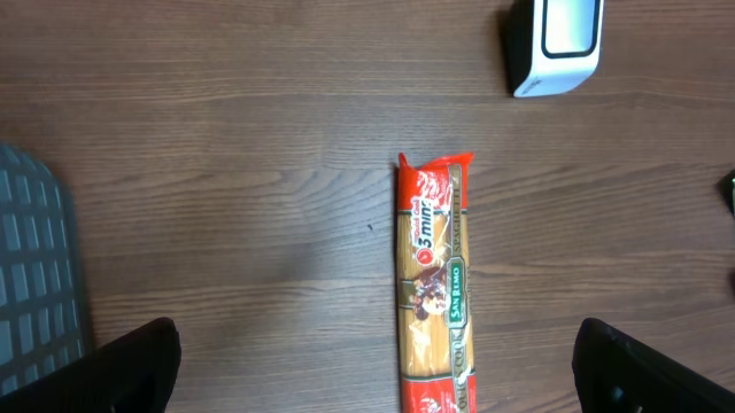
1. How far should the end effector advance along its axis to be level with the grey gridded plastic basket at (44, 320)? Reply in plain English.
Counting only the direction the gripper points, the grey gridded plastic basket is ahead of the jaw tips by 145 mm.
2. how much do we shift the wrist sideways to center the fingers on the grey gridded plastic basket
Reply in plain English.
Centering the tool tip on the grey gridded plastic basket calls for a sideways translation of 250 mm left.
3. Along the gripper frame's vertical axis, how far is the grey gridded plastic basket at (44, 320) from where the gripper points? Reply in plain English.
The up/down offset of the grey gridded plastic basket at (44, 320) from the tool axis, in the tool frame, is 131 mm down.
